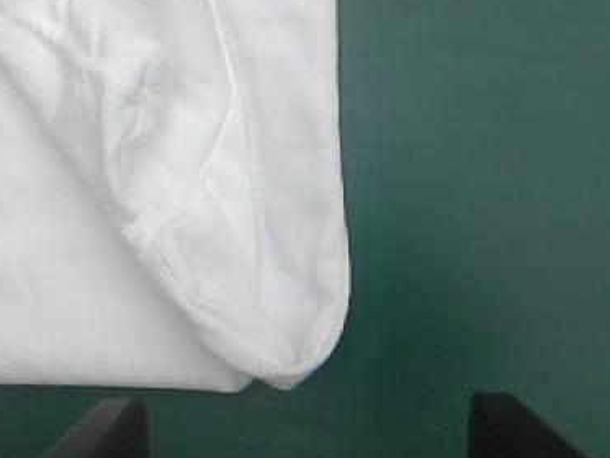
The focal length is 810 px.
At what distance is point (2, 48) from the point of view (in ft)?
0.890

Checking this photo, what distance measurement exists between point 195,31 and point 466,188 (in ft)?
0.336

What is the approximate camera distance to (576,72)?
0.857 feet

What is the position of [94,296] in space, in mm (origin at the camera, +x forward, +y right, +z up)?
(263, -69, -22)

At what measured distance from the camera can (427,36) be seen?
0.265 metres

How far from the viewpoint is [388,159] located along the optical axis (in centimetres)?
26.6

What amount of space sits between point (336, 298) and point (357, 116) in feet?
0.198

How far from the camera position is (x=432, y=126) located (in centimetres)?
26.5

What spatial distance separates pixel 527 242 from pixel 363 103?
70mm

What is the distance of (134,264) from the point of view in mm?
262

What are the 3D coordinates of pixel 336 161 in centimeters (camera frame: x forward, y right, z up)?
(26.5, 1.0, 2.2)

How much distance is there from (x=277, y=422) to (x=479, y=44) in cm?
14.1

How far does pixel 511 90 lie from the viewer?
0.863 feet

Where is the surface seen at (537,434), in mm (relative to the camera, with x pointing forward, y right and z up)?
(103, 29, -26)

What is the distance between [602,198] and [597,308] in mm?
35

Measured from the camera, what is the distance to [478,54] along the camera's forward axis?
0.264m

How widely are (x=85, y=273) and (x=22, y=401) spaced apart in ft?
0.170

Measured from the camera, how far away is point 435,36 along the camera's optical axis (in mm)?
265
